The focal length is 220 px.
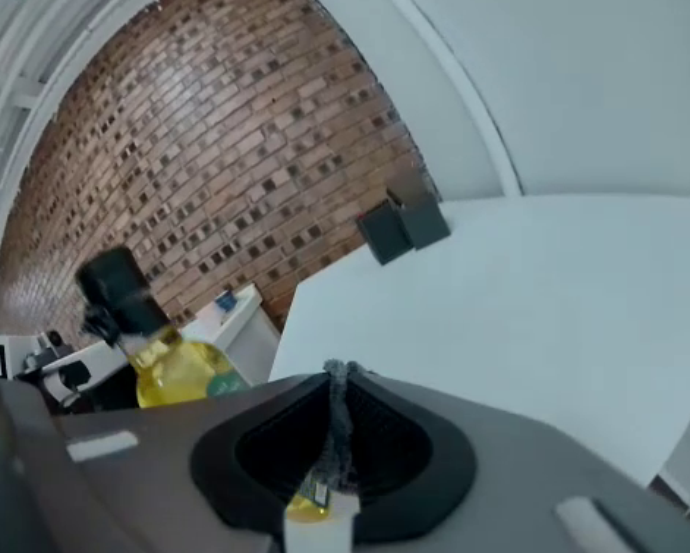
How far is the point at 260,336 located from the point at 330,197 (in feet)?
1.87

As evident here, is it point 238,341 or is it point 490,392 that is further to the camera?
point 238,341

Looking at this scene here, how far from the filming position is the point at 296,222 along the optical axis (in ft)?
2.58

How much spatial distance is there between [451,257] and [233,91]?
36.47 inches

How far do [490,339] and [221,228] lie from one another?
0.88m

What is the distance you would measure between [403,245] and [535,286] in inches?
11.77

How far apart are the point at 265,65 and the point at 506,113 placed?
0.82m

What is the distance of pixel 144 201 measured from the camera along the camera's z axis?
0.71 metres

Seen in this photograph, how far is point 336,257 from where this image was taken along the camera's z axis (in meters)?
0.83

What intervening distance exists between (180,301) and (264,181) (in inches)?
25.35

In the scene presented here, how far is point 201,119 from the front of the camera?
0.64 metres

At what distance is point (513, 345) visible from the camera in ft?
0.52

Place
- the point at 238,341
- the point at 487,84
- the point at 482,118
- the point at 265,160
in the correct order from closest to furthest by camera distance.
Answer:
1. the point at 487,84
2. the point at 482,118
3. the point at 238,341
4. the point at 265,160

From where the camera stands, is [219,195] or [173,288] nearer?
[219,195]

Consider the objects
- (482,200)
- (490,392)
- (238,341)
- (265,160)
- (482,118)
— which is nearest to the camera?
(490,392)

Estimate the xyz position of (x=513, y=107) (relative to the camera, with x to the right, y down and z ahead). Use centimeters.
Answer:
(32.1, -31.4, 29.0)

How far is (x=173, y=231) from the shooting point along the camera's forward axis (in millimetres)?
757

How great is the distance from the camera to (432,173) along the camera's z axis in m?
0.73

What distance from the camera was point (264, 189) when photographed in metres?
0.74

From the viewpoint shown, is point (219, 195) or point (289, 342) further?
point (219, 195)

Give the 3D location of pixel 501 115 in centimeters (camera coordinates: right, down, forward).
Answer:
(31.9, -32.1, 32.5)

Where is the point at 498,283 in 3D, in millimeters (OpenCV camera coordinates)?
(180, 10, 228)

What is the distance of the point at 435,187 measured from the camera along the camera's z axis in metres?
0.77
